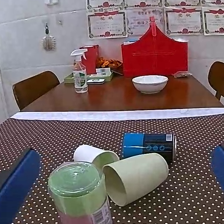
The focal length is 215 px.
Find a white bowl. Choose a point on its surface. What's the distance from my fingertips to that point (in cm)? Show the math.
Where the fingertips would meet: pixel (127, 146), depth ≈ 12.9 cm
White bowl: pixel (150, 84), depth ≈ 94.3 cm
Forward = object depth − fingertip depth = 94.3 − 12.9 = 81.4 cm
Right of the fingertips ≈ 11.0 cm
Down from the fingertips ≈ -4.7 cm
Straight-line distance = √(forward² + right² + down²) = √(81.4² + 11.0² + (-4.7)²) = 82.3 cm
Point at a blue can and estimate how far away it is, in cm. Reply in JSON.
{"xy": [149, 146], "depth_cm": 43.5}
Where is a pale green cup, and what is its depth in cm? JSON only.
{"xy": [136, 179], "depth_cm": 32.2}
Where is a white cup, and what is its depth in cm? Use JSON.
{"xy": [94, 156], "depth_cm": 38.1}
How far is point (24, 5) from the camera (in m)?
1.469
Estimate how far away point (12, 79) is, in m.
1.633
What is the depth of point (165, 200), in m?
0.340
